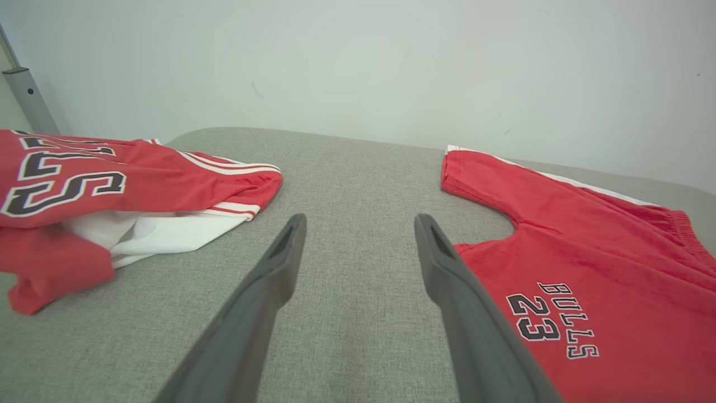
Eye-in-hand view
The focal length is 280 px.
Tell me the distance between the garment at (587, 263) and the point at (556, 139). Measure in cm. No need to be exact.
Approximately 50 centimetres.
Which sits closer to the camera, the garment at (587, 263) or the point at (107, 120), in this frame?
The garment at (587, 263).
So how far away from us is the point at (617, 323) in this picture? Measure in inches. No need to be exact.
Approximately 8 inches.
